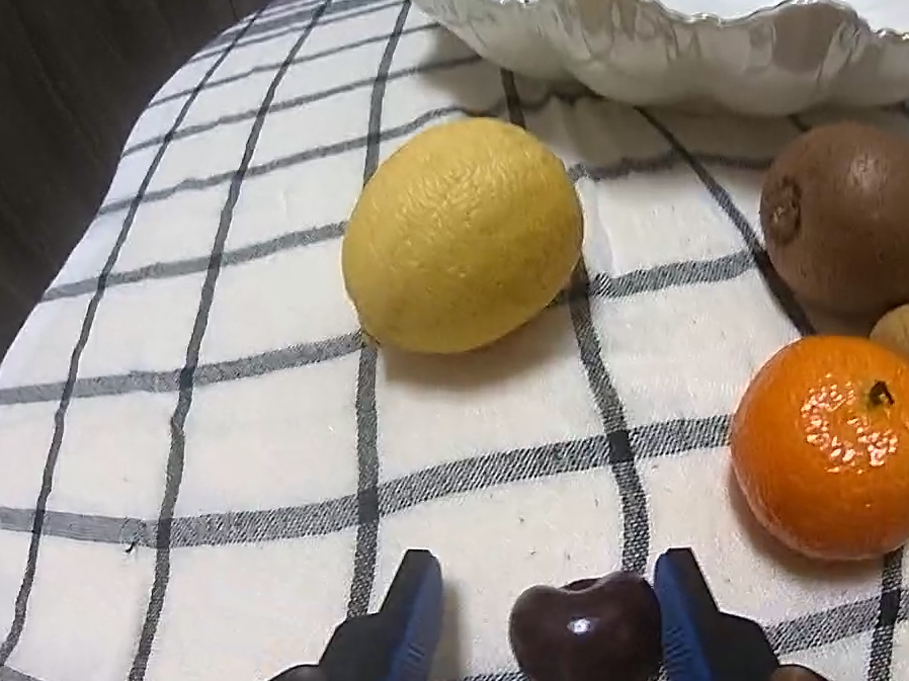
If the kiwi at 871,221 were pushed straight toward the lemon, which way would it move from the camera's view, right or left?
left
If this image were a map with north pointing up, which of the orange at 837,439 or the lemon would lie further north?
the lemon
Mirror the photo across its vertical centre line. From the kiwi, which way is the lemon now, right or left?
right
